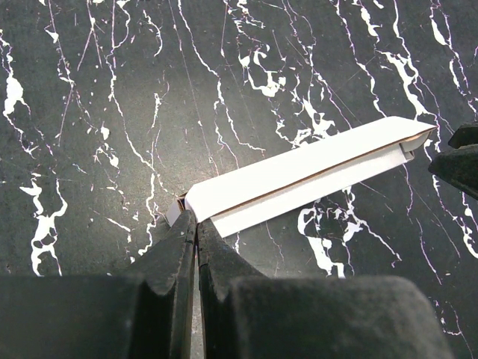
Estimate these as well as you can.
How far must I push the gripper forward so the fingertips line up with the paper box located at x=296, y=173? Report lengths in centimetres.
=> Estimated 1.8 cm.
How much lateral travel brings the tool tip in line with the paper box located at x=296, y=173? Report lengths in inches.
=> Just about 1.9 in right.
